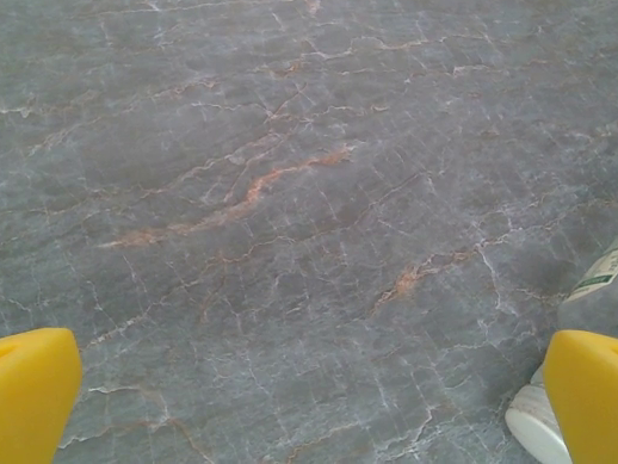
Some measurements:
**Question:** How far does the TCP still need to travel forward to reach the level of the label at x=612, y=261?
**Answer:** 15.9 cm from the fingertips.

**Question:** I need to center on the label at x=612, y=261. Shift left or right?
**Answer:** Hmm, right.

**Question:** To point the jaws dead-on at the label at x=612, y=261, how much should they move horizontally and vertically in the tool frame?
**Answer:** You'd move 17.7 cm right and 9.1 cm down.

